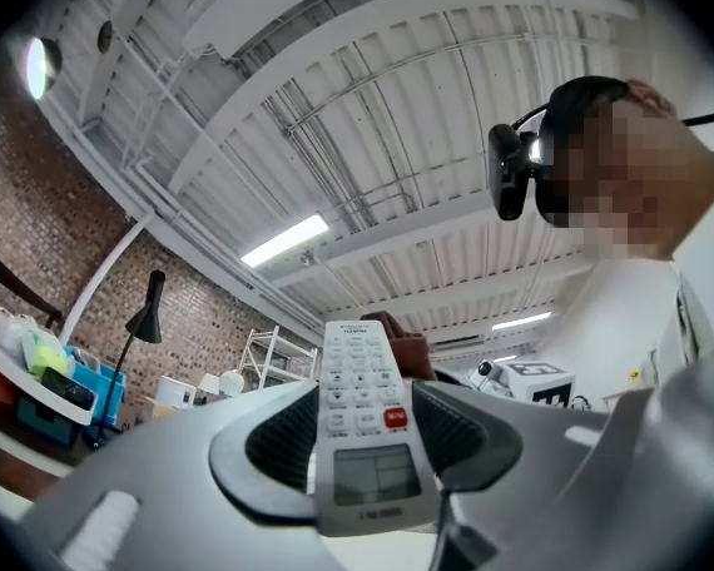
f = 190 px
Question: Who's farther from the camera here, the spot at (514,179) or the spot at (441,284)?
Answer: The spot at (441,284)

Question: Figure out whether the spot at (212,258) or the spot at (361,390) is nearer the camera.
Answer: The spot at (361,390)

Question: Depth reading at the spot at (421,289) in m? No need to be exact.
Answer: 3.2 meters

Question: What's the camera depth reading for the spot at (293,238) in m? No need to be exact.
Answer: 1.7 meters

Question: Range to the spot at (450,177) in m? No need to be exact.
Answer: 1.7 meters

Question: Report the point-to-point distance between the spot at (293,238) and the spot at (421,289). Report lengths in m. No need to be exact.
Answer: 2.3 meters

